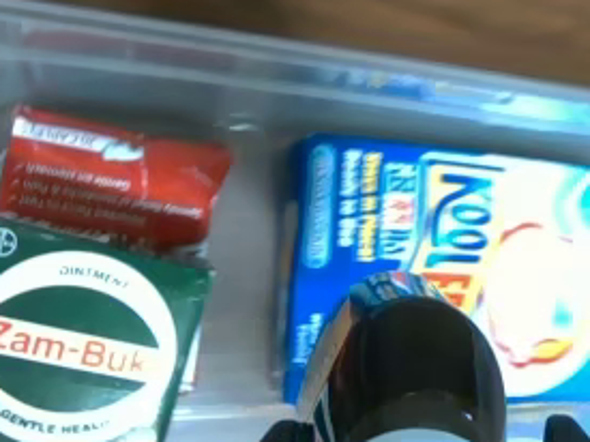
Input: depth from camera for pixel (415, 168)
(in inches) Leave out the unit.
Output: 10.4
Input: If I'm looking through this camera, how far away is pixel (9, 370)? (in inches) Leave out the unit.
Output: 7.9
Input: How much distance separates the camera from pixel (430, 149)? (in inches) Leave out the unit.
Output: 10.4
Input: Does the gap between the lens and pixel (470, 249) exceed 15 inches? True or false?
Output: False
